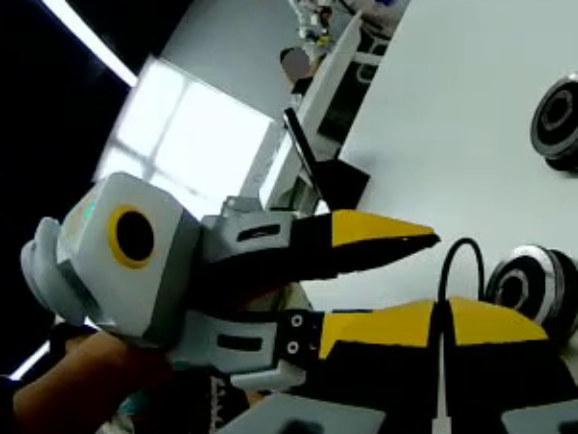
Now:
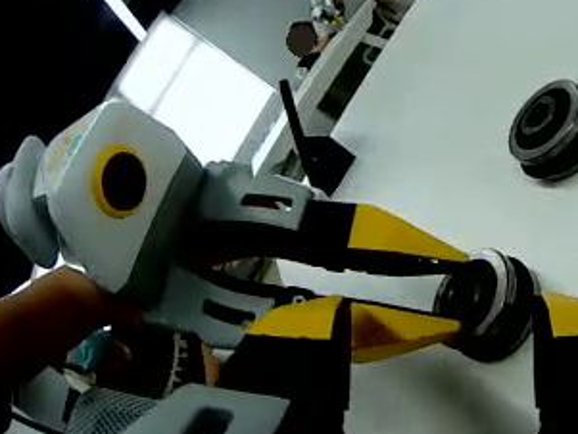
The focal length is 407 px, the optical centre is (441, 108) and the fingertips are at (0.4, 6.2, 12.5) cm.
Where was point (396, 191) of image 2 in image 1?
[415, 202]
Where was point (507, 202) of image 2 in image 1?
[538, 198]
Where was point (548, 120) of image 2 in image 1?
[568, 113]
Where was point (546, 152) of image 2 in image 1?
[571, 145]
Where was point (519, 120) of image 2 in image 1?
[538, 117]
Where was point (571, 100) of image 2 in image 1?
out of view
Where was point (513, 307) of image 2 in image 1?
[564, 297]
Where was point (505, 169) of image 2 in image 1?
[531, 166]
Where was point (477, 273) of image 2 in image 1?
[523, 269]
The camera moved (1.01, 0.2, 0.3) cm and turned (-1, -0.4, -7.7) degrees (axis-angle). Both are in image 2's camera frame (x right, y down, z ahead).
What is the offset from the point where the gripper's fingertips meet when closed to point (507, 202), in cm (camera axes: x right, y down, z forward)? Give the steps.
In image 1: (538, 198)
Lens distortion: small
With the camera's turn undone = (538, 198) rotated by (1, 0.4, 7.7) degrees = (528, 203)
Parallax in x = 528 - 507 = 21 px
Pixels from centre = 528 - 441 = 87 px
Depth = (focal length * move right - pixels from centre * move ahead) / parallax = (407 * 1.01 - 87 * 0.3) / 21 = (411.07 - 26.1) / 21 = 384.97 / 21 = 18.3 cm
Right of the camera ~ 3.1 cm
Down from the camera ~ 4.4 cm
Offset = (right, down, depth) - fingertips = (3.1, 4.4, 18.3) - (0.4, 6.2, 12.5) = (2.7, -1.8, 5.8) cm
Would the fingertips close on that exact spot? no
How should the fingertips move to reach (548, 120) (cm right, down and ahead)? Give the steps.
In image 1: (568, 113)
Lens distortion: too large to triangulate
Depth ~ 16.2 cm
Right of the camera = (x - centre x) * depth / focal length = (548 - 441) * 16.2 / 407 = 4.3 cm
Down from the camera = (y - centre y) * depth / focal length = (120 - 108) * 16.2 / 407 = 0.5 cm
Offset = (right, down, depth) - fingertips = (4.3, 0.5, 16.2) - (0.4, 6.2, 12.5) = (3.9, -5.7, 3.7) cm
Would the fingertips close on that exact spot? no
